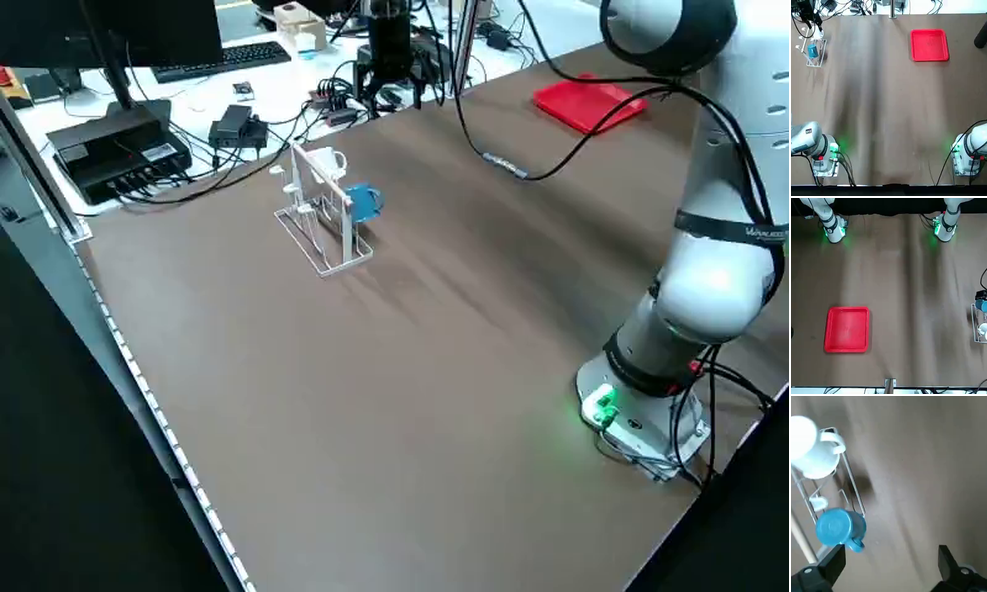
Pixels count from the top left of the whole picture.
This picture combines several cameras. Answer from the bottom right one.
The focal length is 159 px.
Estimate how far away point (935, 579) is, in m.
0.526
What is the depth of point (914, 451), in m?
0.383
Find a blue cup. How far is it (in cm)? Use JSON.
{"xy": [840, 527], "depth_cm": 26.7}
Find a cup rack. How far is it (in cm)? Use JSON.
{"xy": [853, 483], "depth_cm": 39.8}
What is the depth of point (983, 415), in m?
0.367
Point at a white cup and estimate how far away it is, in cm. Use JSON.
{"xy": [808, 447], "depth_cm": 21.1}
